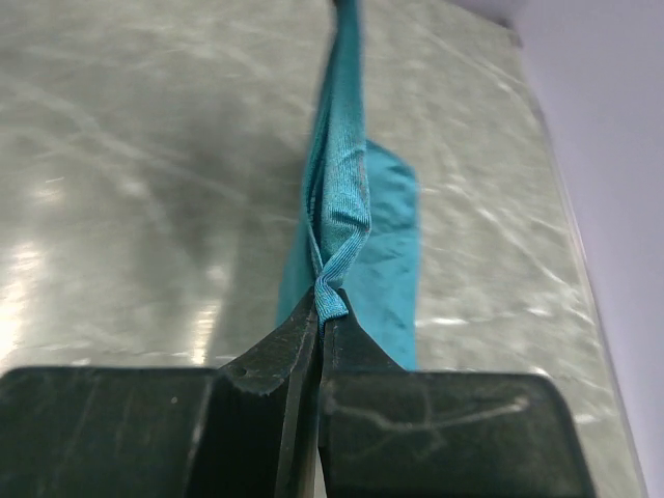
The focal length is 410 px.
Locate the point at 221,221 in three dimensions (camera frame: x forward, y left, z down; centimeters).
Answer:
(30.2, 8.8, -1.9)

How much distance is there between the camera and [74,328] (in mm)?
238

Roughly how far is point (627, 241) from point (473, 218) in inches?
6.67

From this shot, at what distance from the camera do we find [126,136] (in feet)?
0.983

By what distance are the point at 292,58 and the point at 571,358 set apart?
1.303 feet

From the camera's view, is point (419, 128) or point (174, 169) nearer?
point (174, 169)

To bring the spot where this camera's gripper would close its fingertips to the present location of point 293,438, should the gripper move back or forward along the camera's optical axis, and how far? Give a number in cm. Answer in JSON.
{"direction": "back", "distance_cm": 9.2}

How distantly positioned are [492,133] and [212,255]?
36.2 centimetres

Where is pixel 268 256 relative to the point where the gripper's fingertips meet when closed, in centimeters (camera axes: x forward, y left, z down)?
(15.6, 4.8, -1.1)

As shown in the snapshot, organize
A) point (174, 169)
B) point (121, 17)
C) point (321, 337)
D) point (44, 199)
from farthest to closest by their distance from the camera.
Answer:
1. point (121, 17)
2. point (174, 169)
3. point (44, 199)
4. point (321, 337)

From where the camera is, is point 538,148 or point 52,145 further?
point 538,148

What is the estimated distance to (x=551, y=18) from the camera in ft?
1.844

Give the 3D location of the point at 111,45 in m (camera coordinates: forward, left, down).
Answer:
(0.326, 0.184, -0.163)

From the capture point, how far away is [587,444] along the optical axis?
1.162 ft

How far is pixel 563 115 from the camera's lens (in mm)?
521

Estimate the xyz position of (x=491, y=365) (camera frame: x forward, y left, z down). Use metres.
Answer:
(0.346, -0.129, 0.102)

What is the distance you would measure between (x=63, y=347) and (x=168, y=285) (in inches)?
2.62

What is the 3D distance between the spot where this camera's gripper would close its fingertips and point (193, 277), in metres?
0.160

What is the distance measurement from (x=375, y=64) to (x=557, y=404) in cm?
46.7

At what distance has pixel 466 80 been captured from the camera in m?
0.507

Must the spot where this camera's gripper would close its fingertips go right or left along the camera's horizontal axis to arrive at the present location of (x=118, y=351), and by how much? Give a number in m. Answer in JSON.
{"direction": "left", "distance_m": 0.127}

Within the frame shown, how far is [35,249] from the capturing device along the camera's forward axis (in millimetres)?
247

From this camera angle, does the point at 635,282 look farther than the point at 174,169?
Yes

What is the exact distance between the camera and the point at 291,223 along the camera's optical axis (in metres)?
0.325

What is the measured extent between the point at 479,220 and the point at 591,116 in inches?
8.57

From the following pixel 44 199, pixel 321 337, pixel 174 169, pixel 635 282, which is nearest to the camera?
pixel 321 337

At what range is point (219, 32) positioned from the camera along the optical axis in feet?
1.235
